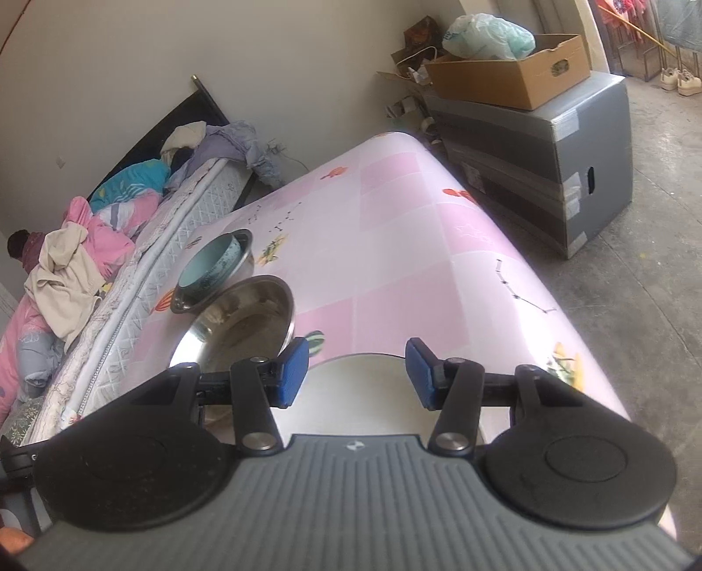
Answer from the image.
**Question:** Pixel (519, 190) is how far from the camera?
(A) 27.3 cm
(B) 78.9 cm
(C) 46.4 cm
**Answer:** B

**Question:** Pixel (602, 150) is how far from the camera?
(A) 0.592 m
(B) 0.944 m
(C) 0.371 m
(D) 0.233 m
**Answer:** A

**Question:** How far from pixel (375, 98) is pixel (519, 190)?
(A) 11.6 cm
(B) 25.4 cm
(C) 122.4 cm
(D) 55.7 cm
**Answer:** C

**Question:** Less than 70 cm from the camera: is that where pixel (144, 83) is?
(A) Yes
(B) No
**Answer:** B

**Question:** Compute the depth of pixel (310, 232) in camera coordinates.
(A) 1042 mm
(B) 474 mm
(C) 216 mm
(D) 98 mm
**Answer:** B

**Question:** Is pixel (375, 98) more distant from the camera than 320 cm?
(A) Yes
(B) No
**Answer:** B

